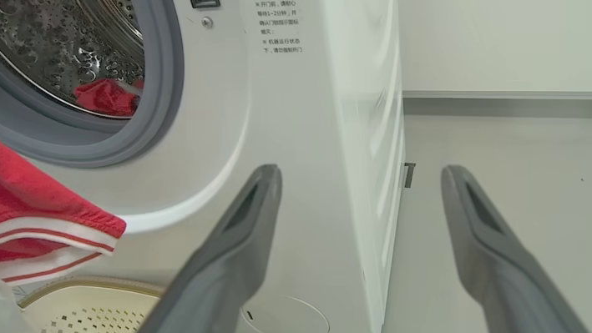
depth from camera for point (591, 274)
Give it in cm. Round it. 52 centimeters
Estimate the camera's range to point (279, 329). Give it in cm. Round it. 49 centimeters
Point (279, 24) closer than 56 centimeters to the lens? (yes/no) Yes
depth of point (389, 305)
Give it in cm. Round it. 56 centimeters
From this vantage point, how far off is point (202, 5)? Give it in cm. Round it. 30 centimeters
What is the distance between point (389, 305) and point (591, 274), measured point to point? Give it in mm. 290 millimeters
